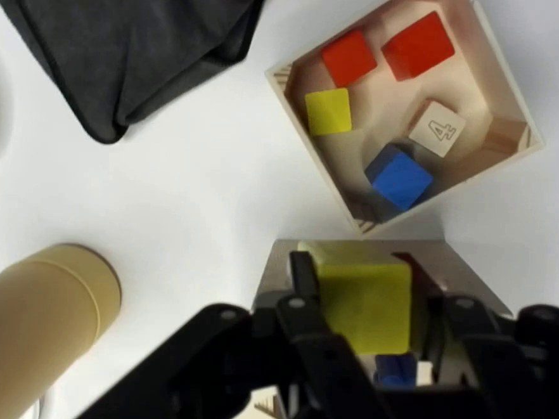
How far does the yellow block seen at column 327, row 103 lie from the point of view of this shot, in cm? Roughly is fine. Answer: 33 centimeters.
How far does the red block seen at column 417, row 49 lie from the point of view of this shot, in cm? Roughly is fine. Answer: 29 centimeters.
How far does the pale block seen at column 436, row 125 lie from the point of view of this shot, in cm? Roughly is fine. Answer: 33 centimeters.
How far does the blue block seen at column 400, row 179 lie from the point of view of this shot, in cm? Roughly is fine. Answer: 31 centimeters.
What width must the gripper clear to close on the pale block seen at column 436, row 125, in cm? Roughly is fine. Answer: 3 centimeters.
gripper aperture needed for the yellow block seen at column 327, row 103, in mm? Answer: 30 millimeters.
